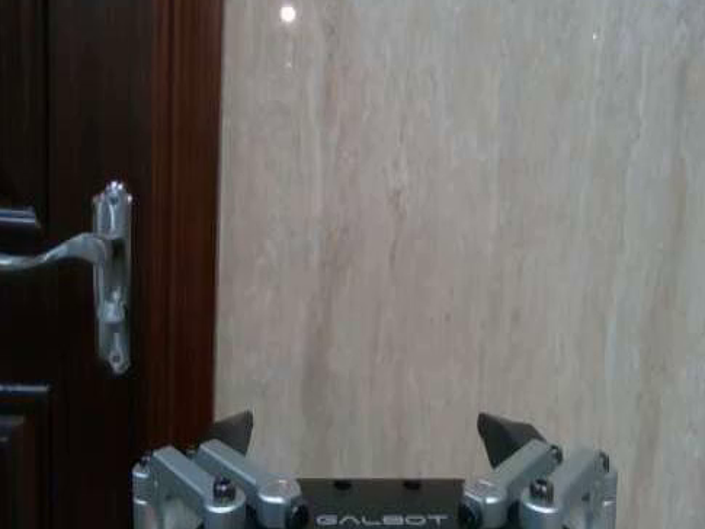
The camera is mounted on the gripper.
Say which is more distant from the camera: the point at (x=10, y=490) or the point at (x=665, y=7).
The farther one is the point at (x=10, y=490).
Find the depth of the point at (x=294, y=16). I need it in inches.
It's 15.4 inches away.
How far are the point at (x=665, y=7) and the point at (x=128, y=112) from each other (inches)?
I'd say 20.3 inches.
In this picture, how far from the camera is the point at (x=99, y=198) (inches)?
I'd say 18.6 inches.
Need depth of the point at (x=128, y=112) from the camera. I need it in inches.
Depth: 18.6 inches.
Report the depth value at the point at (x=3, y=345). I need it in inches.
19.0 inches from the camera.
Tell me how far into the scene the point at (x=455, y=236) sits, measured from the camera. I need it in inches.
Close to 16.8 inches.
